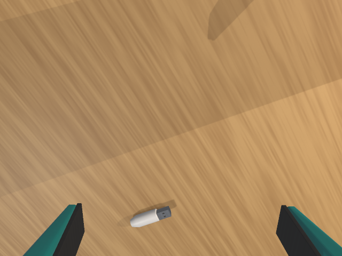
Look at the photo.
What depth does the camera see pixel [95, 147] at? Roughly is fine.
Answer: 23 cm
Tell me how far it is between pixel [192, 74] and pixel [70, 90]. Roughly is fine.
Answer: 10 cm
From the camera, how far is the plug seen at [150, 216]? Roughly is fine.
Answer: 25 cm
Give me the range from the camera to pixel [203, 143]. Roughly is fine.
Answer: 23 cm
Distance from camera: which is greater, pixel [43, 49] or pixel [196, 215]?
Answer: Pixel [196, 215]
